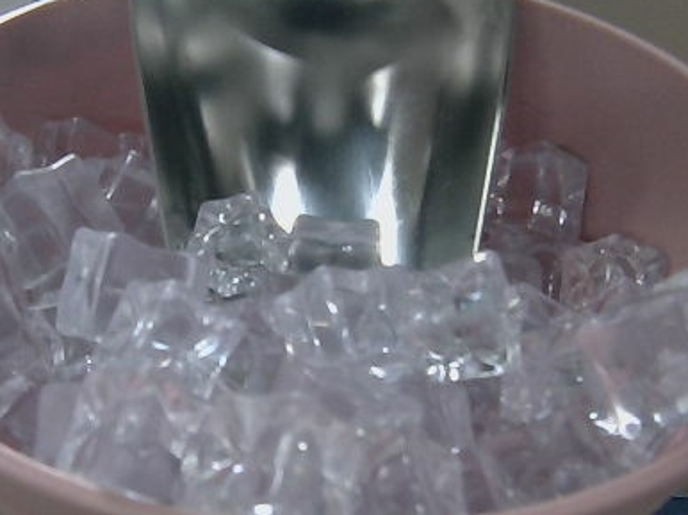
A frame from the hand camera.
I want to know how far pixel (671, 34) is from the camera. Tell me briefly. About 404 millimetres.
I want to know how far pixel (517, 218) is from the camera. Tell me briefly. About 241 millimetres.
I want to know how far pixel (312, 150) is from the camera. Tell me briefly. About 213 millimetres.
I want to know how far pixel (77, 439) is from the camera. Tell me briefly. About 144 millimetres.
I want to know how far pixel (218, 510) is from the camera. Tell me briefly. About 136 millimetres.
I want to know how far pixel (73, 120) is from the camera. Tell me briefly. About 224 millimetres.
